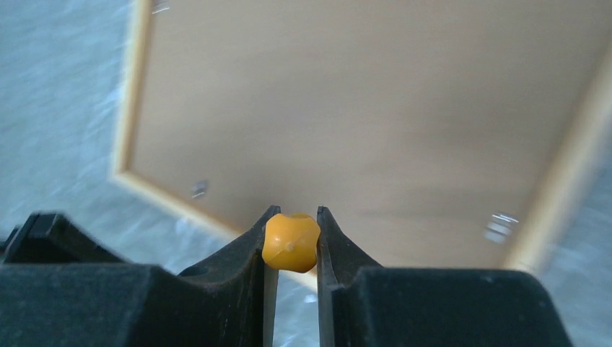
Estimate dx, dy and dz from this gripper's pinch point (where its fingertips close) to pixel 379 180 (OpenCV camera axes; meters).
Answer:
(0.065, -0.012, 0.122)

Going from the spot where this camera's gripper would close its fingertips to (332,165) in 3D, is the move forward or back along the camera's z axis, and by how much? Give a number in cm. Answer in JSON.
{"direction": "forward", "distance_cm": 13.5}

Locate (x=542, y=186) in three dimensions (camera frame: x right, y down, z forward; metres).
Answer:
(0.168, 0.011, 0.226)

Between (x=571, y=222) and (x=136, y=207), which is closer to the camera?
(x=571, y=222)

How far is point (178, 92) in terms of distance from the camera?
348 millimetres

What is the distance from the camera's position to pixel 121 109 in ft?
1.31

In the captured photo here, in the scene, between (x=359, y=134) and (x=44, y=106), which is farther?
(x=44, y=106)

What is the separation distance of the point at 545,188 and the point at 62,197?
626 mm

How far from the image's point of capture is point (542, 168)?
224 millimetres

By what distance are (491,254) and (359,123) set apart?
0.490 ft

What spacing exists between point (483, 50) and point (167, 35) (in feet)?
1.03

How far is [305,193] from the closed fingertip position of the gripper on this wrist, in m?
0.15

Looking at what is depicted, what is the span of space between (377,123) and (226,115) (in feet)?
0.51

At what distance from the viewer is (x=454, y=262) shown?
0.846 feet

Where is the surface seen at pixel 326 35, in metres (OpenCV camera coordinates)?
(0.013, -0.118, 0.272)

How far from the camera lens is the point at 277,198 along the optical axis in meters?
0.32

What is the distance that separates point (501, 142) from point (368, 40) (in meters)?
0.13

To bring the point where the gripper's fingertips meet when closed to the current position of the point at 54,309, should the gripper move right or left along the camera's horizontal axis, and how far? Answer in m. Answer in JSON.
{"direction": "left", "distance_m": 0.020}

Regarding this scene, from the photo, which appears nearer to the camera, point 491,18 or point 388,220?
point 491,18

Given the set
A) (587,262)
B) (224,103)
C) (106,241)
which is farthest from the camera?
(106,241)

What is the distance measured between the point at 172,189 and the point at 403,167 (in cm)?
27.1

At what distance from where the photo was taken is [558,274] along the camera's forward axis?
0.23 meters

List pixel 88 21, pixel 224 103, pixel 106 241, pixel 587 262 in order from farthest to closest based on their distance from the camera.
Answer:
pixel 106 241
pixel 88 21
pixel 224 103
pixel 587 262

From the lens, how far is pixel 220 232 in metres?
0.35

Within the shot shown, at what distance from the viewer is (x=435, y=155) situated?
9.98 inches

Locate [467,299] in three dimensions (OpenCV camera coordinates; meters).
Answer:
(0.016, 0.013, 0.031)

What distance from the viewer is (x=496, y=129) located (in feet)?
0.77
